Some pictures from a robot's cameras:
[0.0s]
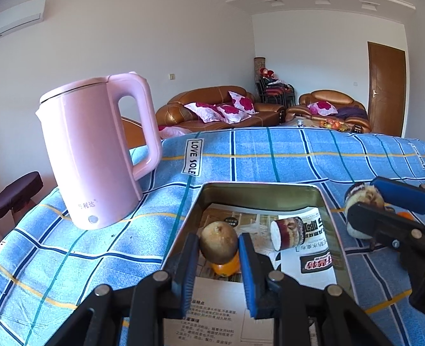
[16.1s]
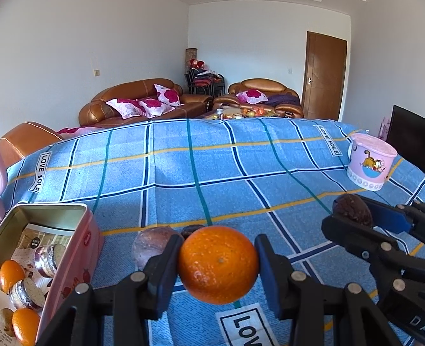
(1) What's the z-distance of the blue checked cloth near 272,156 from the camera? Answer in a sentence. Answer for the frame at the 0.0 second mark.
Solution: It's roughly 36.6 cm from the lens.
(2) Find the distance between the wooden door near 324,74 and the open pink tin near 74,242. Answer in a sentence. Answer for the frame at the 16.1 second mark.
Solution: My estimate is 441.3 cm.
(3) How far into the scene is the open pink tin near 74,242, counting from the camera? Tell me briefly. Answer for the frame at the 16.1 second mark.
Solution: 12.9 cm from the camera.
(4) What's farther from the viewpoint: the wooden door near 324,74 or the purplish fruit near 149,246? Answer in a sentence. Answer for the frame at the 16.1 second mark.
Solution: The wooden door lies farther out.
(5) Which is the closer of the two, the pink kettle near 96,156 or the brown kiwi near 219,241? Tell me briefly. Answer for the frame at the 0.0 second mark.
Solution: the brown kiwi
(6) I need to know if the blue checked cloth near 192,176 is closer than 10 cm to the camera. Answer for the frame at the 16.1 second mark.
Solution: No
